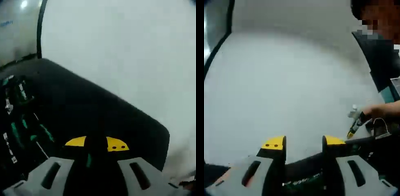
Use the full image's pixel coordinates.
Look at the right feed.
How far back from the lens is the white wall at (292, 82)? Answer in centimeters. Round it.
roughly 75 cm

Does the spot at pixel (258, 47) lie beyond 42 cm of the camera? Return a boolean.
true

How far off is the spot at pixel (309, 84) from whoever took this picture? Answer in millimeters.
roughly 828 mm

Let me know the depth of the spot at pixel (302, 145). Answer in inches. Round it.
roughly 22 in

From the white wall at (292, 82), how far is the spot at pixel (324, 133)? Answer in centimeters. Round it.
roughly 53 cm

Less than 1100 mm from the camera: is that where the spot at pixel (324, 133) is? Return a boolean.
true

